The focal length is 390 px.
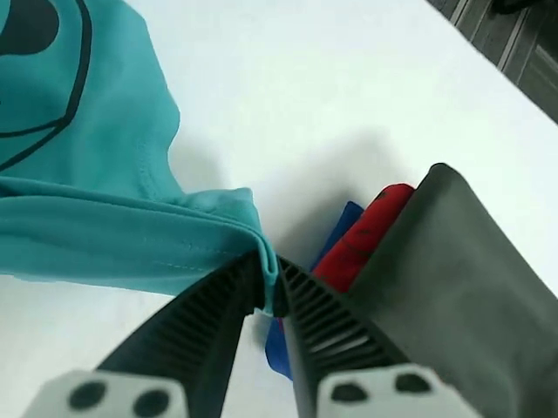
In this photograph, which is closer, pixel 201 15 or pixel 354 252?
pixel 354 252

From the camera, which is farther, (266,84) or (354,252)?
(266,84)

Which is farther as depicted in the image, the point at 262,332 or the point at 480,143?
the point at 480,143

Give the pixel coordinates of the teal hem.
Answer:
(210, 226)

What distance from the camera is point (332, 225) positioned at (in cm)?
28.2

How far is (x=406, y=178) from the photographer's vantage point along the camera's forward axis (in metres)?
0.309

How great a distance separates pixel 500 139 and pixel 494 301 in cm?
18.5

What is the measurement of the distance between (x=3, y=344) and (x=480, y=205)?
279mm

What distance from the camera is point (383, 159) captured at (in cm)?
30.4

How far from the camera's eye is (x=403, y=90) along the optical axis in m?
0.318

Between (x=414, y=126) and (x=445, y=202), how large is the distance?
0.115 m

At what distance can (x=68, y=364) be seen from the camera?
21.9 centimetres

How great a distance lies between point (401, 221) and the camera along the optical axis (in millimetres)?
215

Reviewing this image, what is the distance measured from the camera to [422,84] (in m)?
0.326

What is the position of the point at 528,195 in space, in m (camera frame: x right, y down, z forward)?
(0.215, -0.012, 0.352)

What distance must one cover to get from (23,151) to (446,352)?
0.762ft

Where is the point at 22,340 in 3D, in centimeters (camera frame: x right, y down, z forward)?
(-14.4, 7.1, 21.2)

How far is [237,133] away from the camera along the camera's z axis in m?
0.266

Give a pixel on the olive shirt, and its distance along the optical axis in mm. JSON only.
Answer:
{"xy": [462, 279], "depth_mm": 209}
